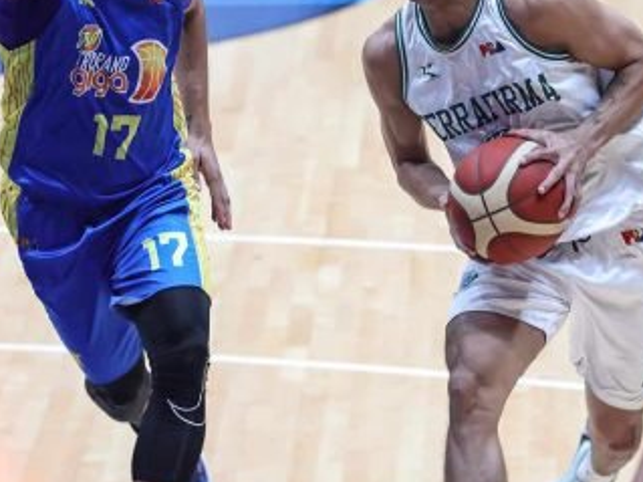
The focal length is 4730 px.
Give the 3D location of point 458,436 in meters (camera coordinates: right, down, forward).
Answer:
(0.34, 0.48, 11.71)

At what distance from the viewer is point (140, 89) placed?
1264 cm

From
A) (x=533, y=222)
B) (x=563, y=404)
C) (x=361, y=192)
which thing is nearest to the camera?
(x=533, y=222)

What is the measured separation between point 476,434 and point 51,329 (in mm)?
5097

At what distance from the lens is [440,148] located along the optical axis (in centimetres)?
1971

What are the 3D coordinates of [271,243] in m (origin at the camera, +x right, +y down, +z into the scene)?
(-0.19, 0.01, 17.82)

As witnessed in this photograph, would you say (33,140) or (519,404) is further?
(519,404)

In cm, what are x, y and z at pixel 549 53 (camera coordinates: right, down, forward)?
(59, -49, 1224)

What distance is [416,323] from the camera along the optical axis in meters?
16.5

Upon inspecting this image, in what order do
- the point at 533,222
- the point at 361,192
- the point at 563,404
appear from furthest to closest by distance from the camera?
the point at 361,192, the point at 563,404, the point at 533,222

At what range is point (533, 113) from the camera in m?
12.4

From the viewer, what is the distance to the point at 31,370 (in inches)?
629

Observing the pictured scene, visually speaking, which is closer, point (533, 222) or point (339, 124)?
point (533, 222)

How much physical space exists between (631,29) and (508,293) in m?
0.75

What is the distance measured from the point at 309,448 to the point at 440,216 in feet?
11.3

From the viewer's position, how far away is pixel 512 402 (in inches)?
604

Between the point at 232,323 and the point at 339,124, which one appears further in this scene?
the point at 339,124

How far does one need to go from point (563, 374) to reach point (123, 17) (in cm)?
354

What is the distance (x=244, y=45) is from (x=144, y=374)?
26.5 ft

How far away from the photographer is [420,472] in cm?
1450

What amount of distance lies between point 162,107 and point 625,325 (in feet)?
4.56

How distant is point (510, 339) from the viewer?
12.0 meters

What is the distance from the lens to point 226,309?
16768mm
